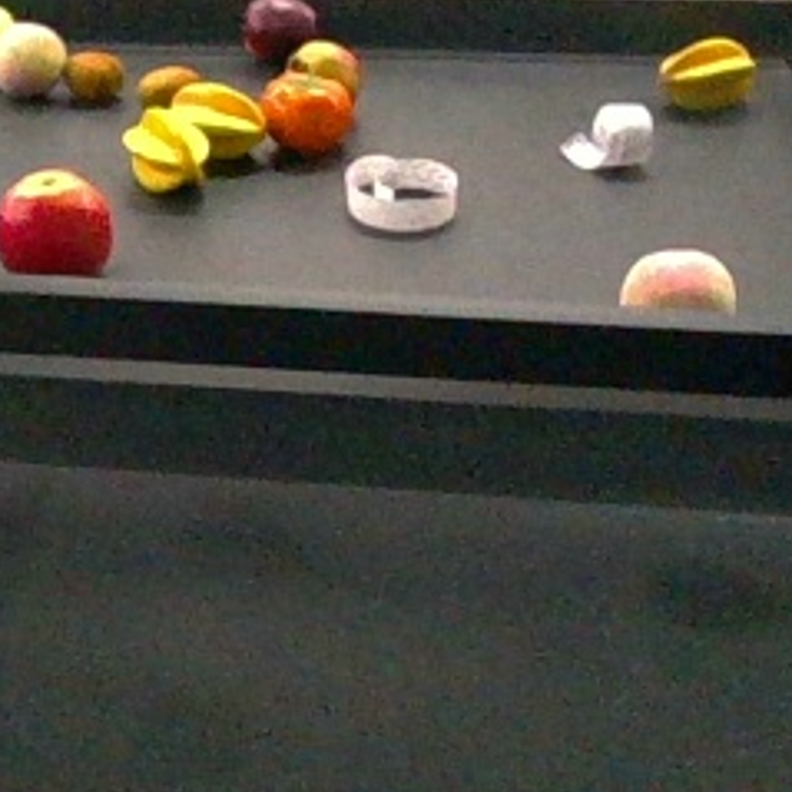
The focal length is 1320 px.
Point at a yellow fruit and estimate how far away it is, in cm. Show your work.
Pixel: (707, 74)
Edges: (663, 87), (753, 65)
Size in pixels = sqrt((753 - 663)**2 + (87 - 65)**2) = 93 px
Real size ~ 9.0 cm
Distance = focal length * real size / size in pixels = 1320 * 9.0 / 93 = 127.7 cm
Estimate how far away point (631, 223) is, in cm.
110.7
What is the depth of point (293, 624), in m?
0.712
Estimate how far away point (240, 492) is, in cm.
80.8
